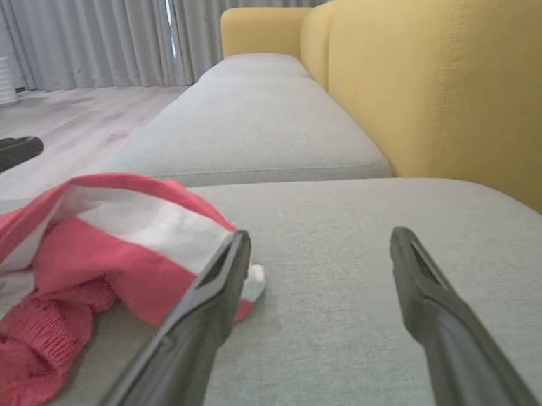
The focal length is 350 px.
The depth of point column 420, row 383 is 19 centimeters.
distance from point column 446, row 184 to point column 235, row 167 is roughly 35 centimeters
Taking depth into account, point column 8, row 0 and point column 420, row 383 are 436 centimeters apart.
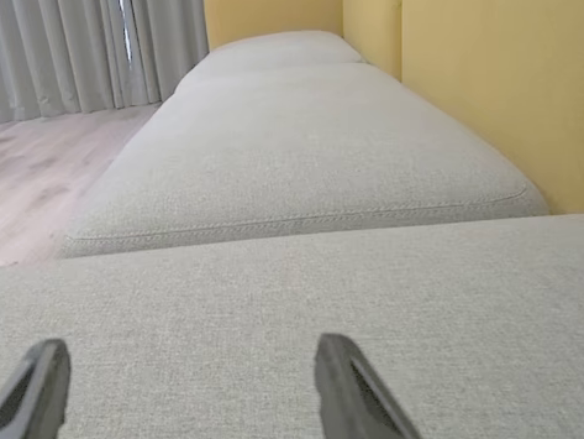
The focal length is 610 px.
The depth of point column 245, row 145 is 82 centimeters.
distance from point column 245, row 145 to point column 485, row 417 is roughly 60 centimeters
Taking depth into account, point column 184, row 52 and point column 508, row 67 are 305 centimeters apart.
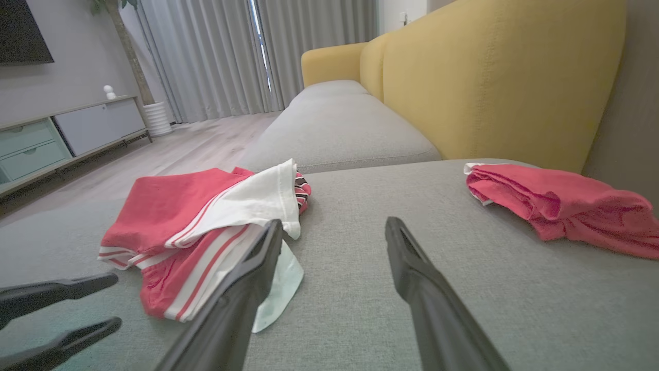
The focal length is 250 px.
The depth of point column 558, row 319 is 18 centimeters.
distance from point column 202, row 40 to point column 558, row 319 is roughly 413 centimeters
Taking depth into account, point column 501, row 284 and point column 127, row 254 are 35 centimeters apart.
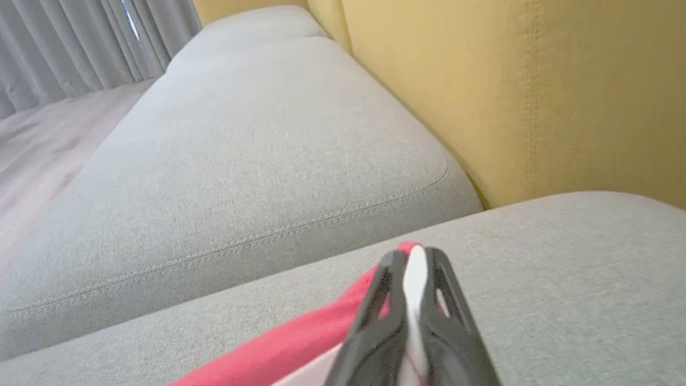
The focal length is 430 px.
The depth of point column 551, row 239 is 29 centimeters.
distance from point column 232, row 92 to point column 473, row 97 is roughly 53 centimeters
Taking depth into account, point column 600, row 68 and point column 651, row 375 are 30 centimeters apart.
